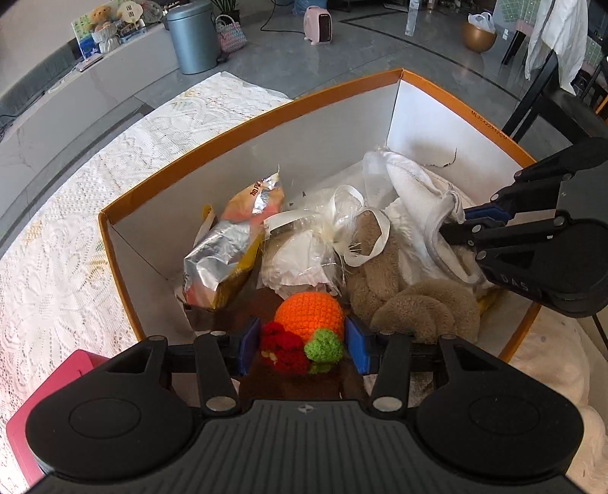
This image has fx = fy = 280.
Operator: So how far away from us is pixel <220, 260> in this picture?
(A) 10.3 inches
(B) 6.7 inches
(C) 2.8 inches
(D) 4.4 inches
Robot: B
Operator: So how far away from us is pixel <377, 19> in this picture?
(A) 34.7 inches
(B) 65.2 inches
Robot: B
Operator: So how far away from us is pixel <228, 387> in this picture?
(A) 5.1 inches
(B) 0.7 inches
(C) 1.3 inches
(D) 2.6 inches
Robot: D
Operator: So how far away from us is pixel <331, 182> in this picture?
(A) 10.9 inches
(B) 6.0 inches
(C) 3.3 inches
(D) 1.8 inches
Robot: A
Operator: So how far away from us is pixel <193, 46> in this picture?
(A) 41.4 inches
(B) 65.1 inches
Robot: A
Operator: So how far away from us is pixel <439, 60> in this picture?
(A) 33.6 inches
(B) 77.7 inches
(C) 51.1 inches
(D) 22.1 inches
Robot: C
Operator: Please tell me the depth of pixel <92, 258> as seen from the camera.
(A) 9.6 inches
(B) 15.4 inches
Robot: A
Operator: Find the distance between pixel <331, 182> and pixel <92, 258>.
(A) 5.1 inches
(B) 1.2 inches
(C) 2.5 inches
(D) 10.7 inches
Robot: D
